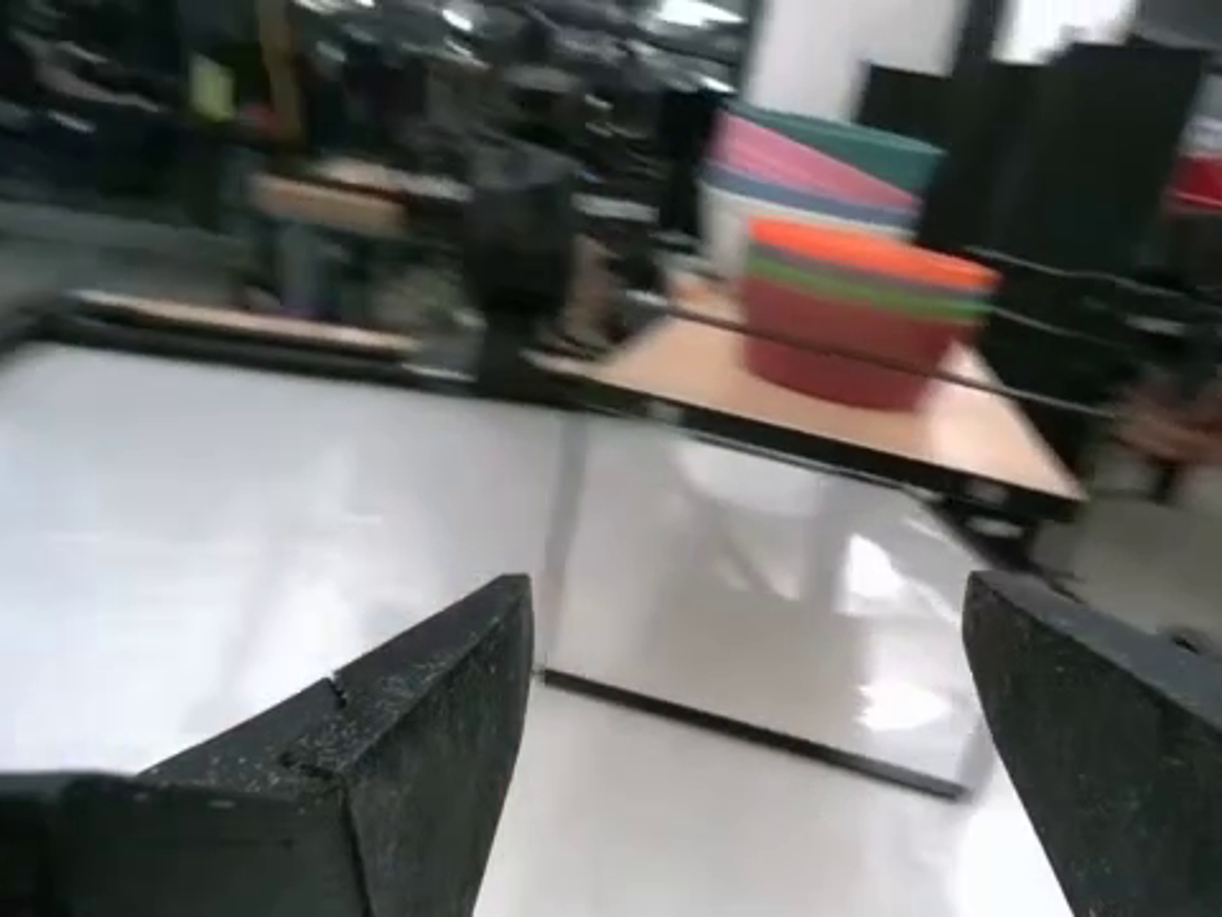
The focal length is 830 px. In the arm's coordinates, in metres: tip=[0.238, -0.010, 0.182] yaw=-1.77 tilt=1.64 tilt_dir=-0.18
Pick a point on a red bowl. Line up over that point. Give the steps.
Red bowl: pixel (897, 340)
Spot straight below the gripper: below the picture
Offset right in the picture ~ 0.084 m
Offset up in the picture ~ 0.263 m
Picture right, in the arm's axes = (cos(yaw), sin(yaw)) = (cos(-1.77), sin(-1.77)) = (-0.198, -0.980)
Picture up, in the arm's axes = (-sin(yaw), cos(yaw)) = (0.980, -0.198)
Move = offset right * picture right + offset up * picture up = 0.084 * (-0.198, -0.980) + 0.263 * (0.980, -0.198) = (0.241, -0.134) m
Goal = tip + move = (0.238, -0.010) + (0.241, -0.134) = (0.479, -0.144) m
Distance to move = sqrt(0.241**2 + (-0.134)**2) = 0.276 m
Lined up before the move (within 0.02 m)? 0.276 >= 0.02, so no
